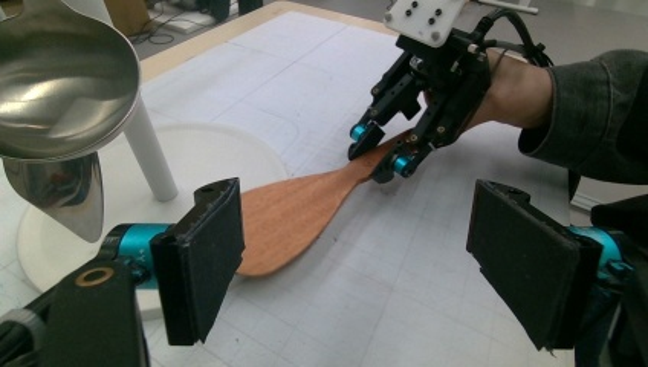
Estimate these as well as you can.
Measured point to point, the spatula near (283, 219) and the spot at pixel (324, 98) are 9 in apart.
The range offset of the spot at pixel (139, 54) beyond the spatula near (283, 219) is 61 in.
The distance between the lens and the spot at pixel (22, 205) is 11 in.
